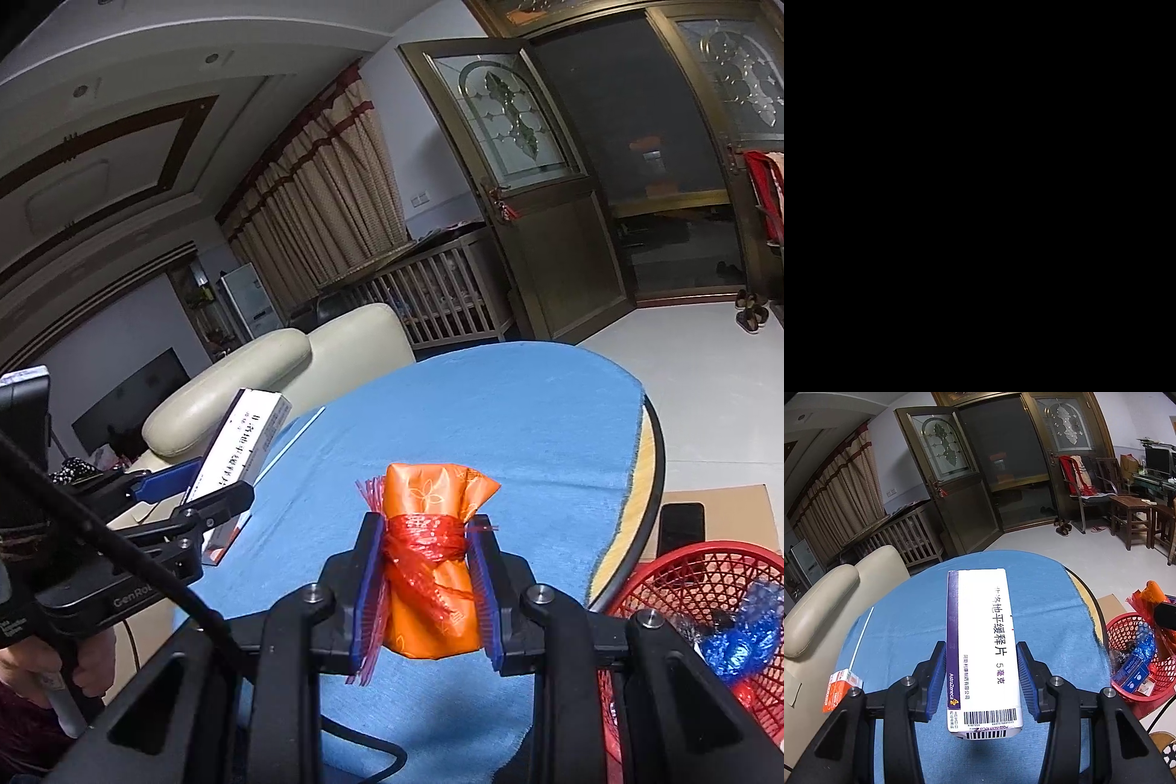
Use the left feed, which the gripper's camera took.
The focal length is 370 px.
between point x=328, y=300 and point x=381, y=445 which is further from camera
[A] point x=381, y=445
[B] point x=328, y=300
B
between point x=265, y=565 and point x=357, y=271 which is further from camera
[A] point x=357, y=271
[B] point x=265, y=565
A
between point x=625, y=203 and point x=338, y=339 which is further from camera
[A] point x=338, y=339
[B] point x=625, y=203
B
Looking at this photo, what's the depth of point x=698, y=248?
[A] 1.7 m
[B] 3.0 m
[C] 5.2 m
A
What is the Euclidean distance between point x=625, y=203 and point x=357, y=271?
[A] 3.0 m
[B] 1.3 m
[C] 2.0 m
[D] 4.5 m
C
